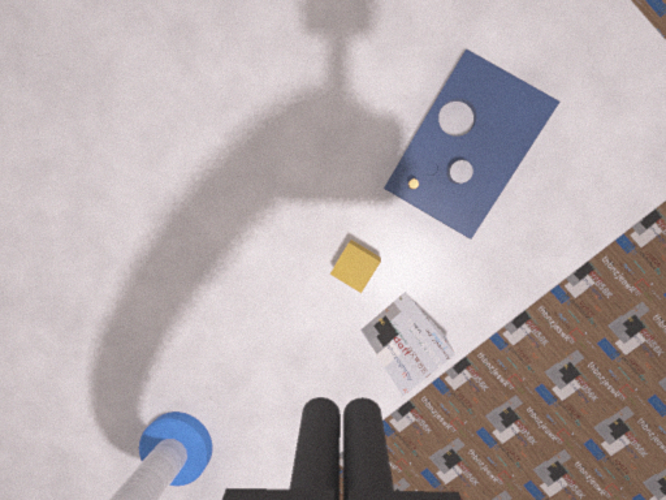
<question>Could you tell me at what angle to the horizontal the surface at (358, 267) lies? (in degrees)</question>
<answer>0</answer>
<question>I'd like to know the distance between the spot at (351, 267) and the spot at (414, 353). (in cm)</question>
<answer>11.4</answer>
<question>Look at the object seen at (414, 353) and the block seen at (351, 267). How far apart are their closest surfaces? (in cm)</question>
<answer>3.7</answer>
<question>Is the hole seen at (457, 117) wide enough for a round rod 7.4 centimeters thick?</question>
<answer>No.</answer>
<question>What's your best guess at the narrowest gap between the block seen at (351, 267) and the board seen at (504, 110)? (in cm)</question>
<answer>6.8</answer>
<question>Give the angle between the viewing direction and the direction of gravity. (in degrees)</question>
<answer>9</answer>
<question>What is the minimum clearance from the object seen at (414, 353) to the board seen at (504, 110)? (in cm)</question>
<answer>8.8</answer>
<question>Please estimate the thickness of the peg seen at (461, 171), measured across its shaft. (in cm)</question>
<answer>2.2</answer>
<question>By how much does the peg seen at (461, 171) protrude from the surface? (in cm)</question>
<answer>2.1</answer>
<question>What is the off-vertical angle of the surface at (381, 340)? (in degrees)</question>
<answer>51</answer>
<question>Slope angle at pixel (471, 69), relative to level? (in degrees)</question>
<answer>0</answer>
